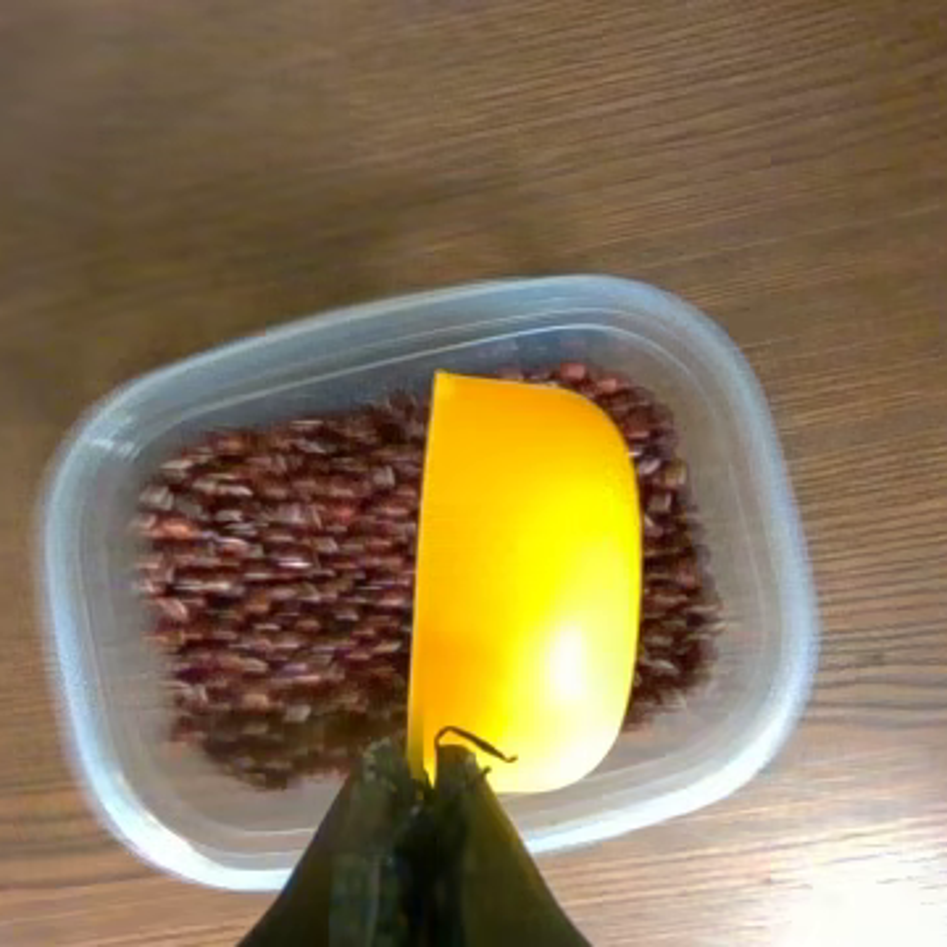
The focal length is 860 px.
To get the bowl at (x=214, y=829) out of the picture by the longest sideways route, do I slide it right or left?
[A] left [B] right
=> B
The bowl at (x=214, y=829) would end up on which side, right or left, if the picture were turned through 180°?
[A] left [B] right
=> B
